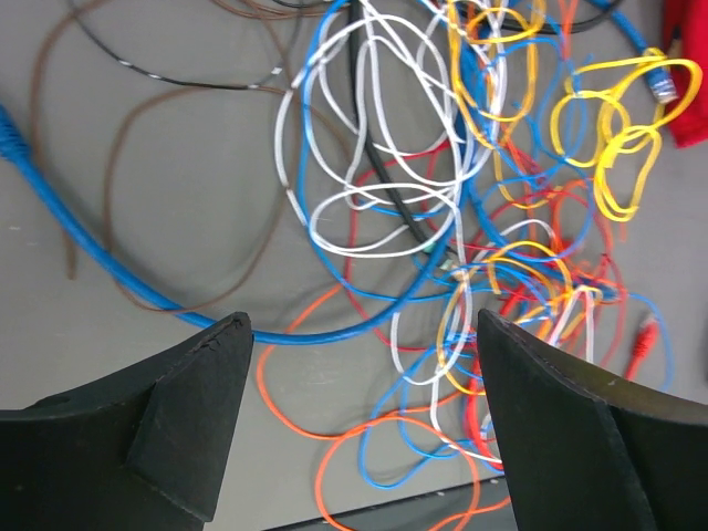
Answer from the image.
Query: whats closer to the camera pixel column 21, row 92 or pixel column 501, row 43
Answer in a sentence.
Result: Of the two, pixel column 21, row 92 and pixel column 501, row 43, the one nearest the camera is pixel column 21, row 92.
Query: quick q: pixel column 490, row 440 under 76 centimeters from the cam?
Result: yep
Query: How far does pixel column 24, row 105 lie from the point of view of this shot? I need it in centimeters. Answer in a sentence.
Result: The distance from the camera to pixel column 24, row 105 is 18.2 centimeters.
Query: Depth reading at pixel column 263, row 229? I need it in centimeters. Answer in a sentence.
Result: The distance from the camera to pixel column 263, row 229 comes out to 23.5 centimeters.
